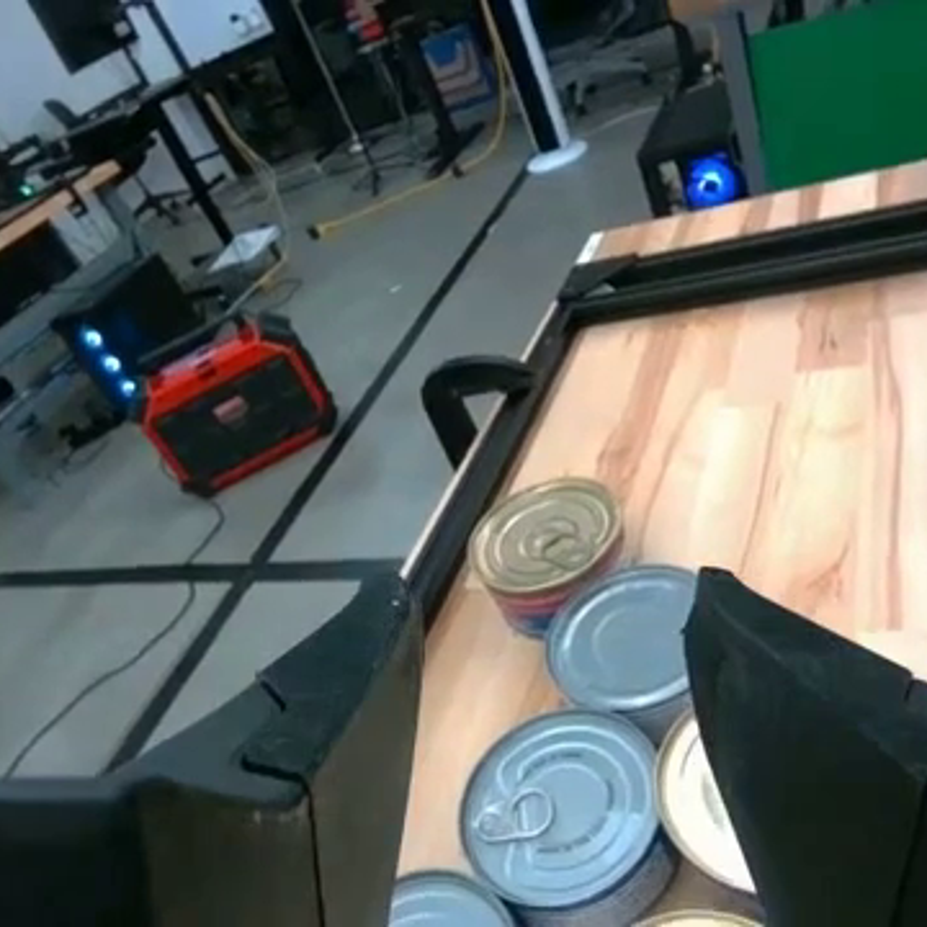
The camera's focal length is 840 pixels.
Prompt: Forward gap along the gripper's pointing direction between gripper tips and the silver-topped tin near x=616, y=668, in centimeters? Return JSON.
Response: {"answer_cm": 22.9}

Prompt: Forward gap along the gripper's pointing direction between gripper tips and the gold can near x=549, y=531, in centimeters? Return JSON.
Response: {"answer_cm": 32.0}

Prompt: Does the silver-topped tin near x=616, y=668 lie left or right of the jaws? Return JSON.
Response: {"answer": "right"}

